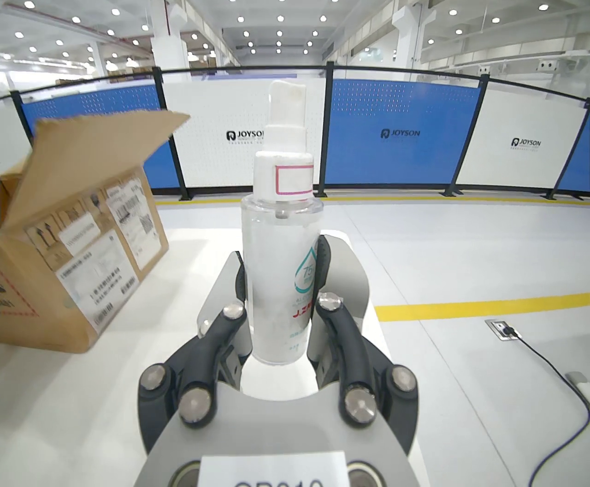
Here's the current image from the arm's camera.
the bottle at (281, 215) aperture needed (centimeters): 3
